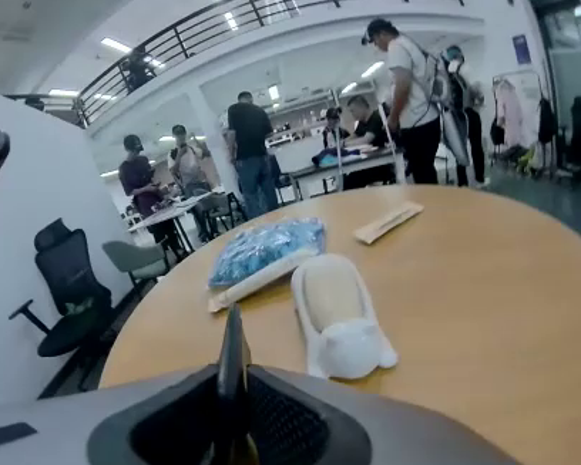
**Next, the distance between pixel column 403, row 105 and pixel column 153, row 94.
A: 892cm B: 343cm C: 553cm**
B

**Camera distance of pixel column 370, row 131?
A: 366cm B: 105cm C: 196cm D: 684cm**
C

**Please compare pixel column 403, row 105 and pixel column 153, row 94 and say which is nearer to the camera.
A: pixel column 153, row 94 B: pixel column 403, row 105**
B

